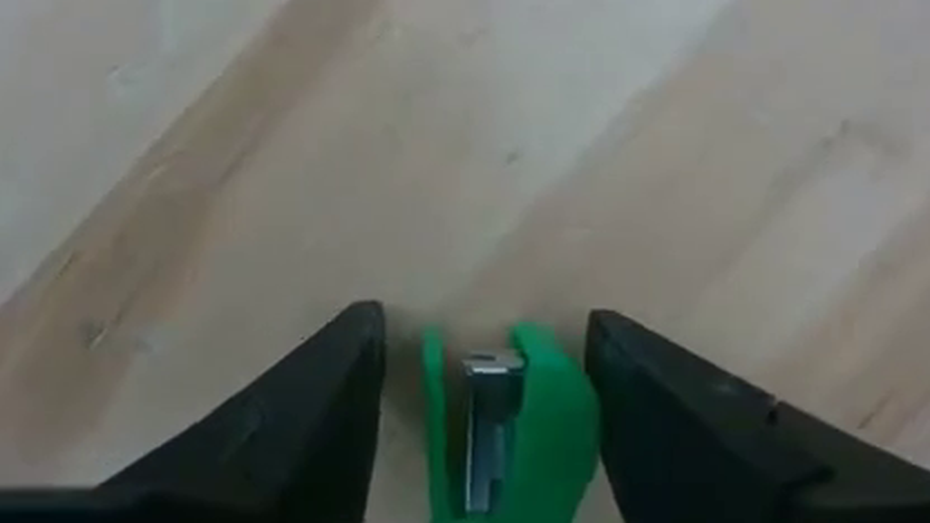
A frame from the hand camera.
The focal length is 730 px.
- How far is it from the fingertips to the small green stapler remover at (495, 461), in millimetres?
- The distance separating the small green stapler remover at (495, 461) from the fingertips is 21 mm.
